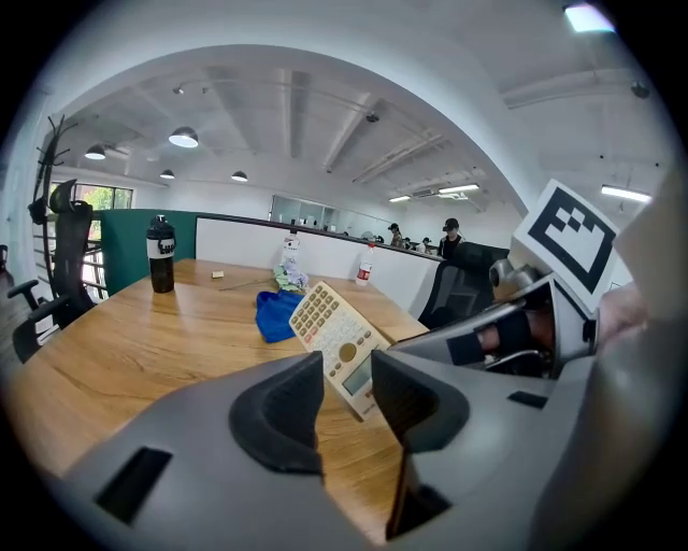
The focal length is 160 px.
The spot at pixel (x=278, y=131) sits 313 centimeters from the camera.
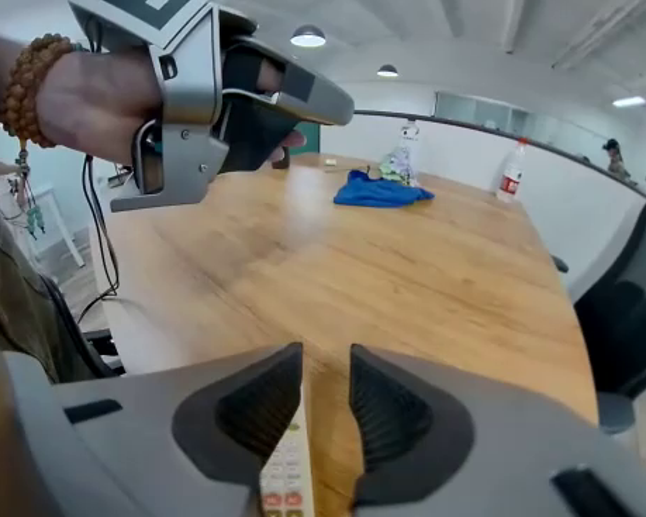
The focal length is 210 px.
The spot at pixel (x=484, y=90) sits 322 centimeters from the camera.
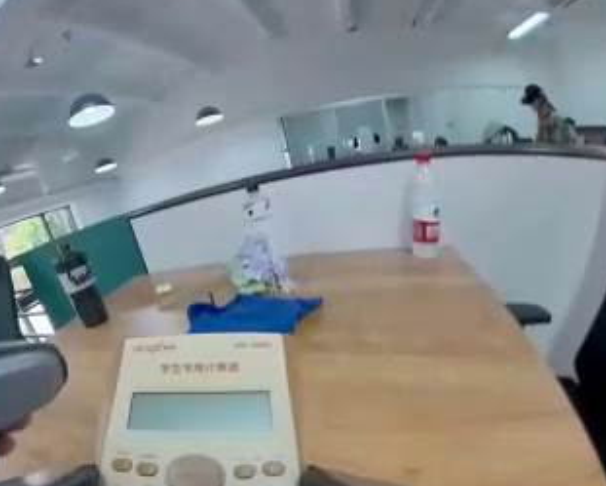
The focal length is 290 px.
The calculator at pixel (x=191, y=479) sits 7 centimeters from the camera.
